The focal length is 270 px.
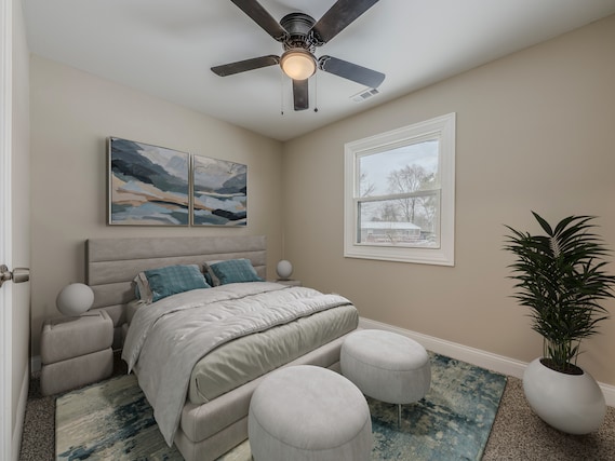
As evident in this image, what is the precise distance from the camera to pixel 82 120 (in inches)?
108

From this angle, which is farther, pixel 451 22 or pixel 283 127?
pixel 283 127

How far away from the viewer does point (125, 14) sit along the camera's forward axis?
2.00 metres

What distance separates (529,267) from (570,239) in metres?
0.29

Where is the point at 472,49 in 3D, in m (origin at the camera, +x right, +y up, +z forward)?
(1.38, 1.51, 2.21)

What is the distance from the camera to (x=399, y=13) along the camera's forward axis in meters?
1.88

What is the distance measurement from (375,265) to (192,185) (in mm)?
2400

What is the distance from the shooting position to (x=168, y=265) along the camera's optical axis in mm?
3126

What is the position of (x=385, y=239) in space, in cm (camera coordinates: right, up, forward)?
(95, -10, 326)

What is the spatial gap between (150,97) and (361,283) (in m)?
3.22

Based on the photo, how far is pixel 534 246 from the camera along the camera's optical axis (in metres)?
1.67

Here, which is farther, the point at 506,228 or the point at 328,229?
the point at 328,229

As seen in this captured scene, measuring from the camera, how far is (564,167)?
6.61 ft

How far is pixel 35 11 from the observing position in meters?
2.01

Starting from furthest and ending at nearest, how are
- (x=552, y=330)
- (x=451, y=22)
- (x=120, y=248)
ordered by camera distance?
(x=120, y=248), (x=451, y=22), (x=552, y=330)

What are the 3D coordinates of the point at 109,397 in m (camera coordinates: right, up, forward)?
(-1.43, -1.22, 2.08)

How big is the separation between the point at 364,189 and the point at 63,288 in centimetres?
319

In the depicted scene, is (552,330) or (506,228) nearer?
(552,330)

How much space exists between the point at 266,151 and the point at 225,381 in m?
3.39

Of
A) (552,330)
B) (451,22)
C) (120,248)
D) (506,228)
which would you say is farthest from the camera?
(120,248)

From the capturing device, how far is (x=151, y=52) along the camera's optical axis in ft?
7.90

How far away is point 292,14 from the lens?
181 cm

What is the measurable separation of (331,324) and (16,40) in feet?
8.94
